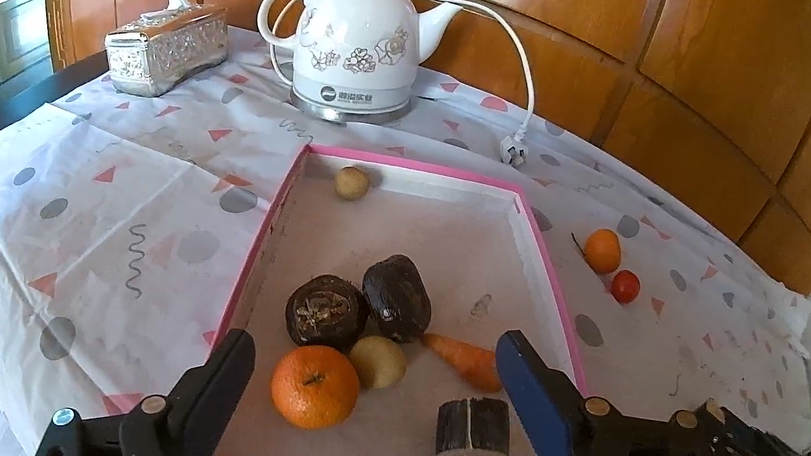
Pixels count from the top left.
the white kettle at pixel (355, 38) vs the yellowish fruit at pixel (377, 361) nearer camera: The yellowish fruit
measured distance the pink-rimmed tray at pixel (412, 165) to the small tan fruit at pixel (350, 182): 5.5 centimeters
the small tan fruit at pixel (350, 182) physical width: 2.8 centimeters
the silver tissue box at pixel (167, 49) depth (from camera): 35.4 centimeters
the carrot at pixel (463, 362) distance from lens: 17.2 centimeters
